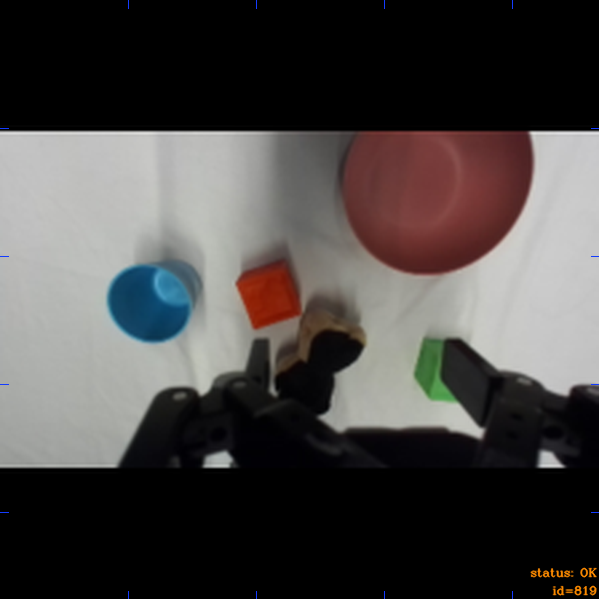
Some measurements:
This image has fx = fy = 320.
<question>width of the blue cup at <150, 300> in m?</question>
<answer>0.093 meters</answer>
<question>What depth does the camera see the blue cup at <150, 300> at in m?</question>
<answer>0.370 meters</answer>
